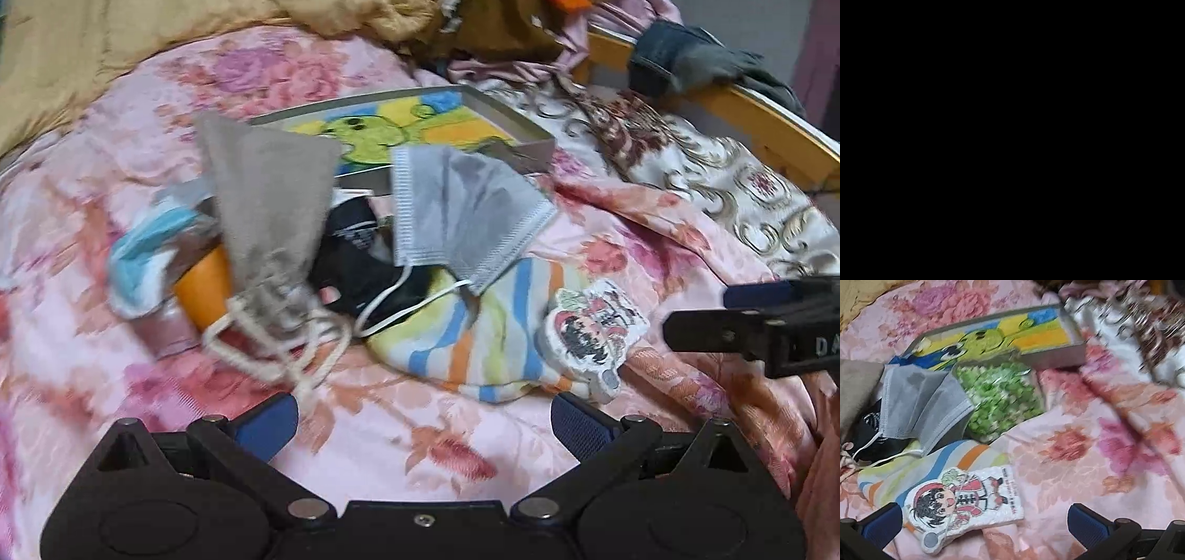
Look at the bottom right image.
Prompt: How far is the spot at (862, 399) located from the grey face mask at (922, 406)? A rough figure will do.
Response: 94 mm

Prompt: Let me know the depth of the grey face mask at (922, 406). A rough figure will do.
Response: 255 mm

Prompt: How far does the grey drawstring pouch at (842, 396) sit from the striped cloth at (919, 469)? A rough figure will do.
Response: 154 mm

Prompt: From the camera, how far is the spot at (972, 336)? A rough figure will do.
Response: 561 mm

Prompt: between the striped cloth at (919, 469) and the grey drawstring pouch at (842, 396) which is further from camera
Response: the grey drawstring pouch

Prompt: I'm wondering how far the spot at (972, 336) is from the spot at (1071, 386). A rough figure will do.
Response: 308 mm

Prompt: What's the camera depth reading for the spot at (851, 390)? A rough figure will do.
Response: 278 mm

